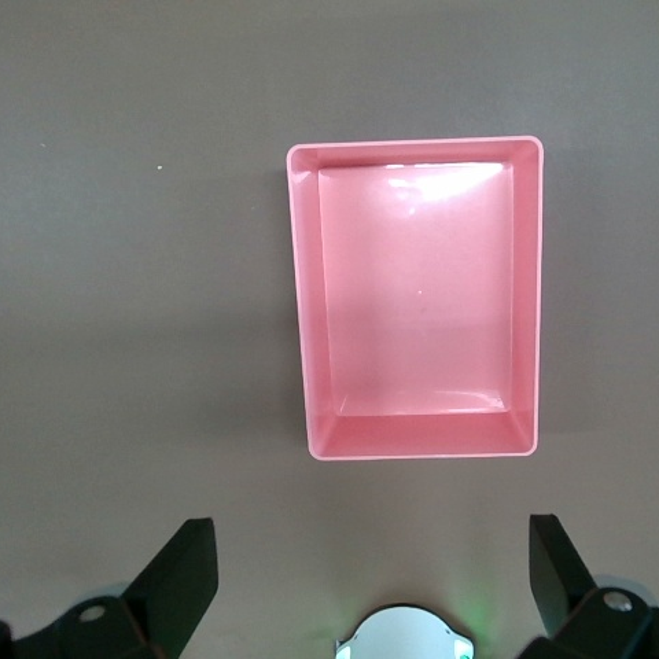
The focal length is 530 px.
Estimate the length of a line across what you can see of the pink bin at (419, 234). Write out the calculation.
True span ≈ 32.3 cm
Edge pixels: (414, 141), (424, 455)
Apparent span = √((424 − 414)² + (455 − 141)²) = 314 px
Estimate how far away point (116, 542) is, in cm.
70.5
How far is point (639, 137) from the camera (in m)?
0.578
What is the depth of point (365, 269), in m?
0.618
